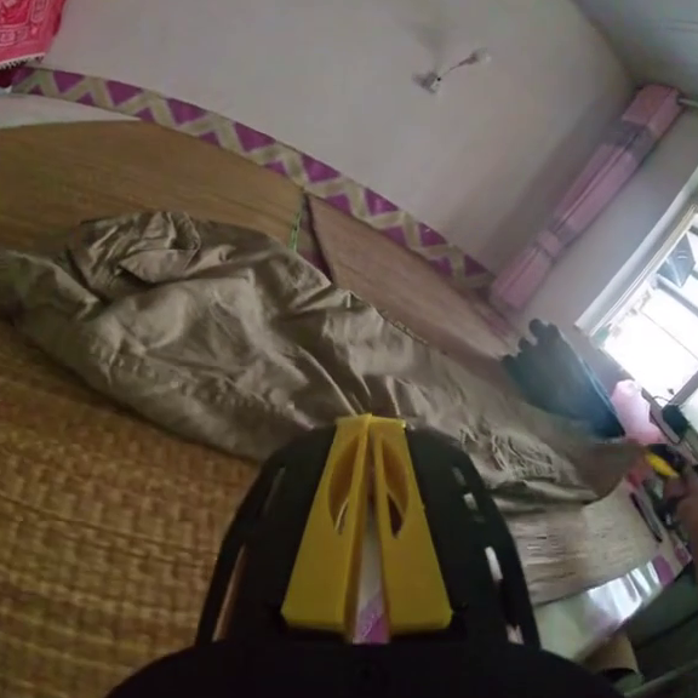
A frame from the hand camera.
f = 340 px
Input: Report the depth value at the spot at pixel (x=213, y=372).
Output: 0.27 metres
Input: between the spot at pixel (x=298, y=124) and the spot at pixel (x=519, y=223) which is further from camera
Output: the spot at pixel (x=519, y=223)
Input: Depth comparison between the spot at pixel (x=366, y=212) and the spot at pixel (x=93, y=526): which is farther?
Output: the spot at pixel (x=366, y=212)
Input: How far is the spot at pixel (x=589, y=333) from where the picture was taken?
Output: 1.85 metres
